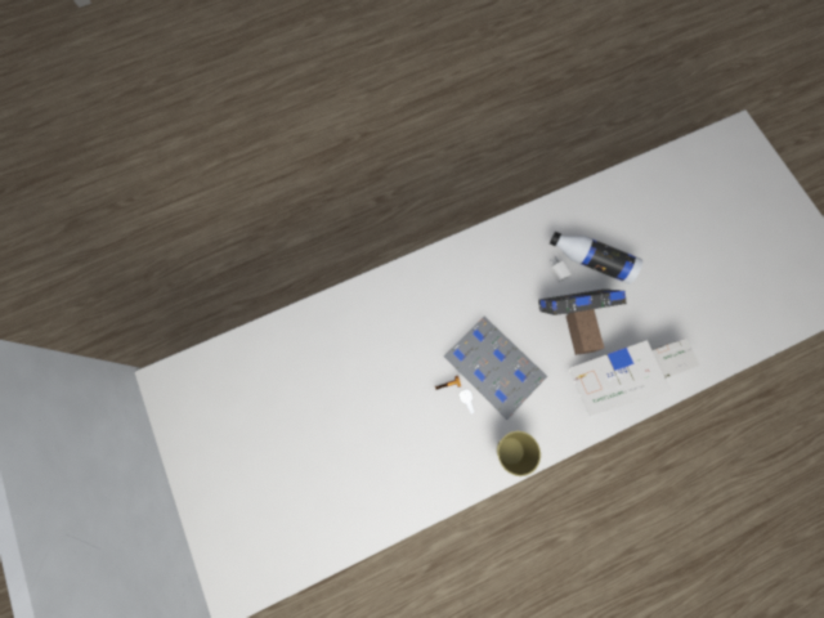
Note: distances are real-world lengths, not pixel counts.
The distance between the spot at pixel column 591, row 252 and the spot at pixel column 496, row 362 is 29.5 cm.
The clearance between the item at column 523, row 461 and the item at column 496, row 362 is 3.0 cm.
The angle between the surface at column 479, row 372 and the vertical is 90°.
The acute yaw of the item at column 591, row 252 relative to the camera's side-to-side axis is 24°.
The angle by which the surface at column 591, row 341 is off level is 1°.
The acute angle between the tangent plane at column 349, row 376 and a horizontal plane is 0°.
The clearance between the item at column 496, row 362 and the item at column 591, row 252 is 20.6 cm.
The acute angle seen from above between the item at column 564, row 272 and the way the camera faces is 29°.
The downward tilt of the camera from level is 76°.
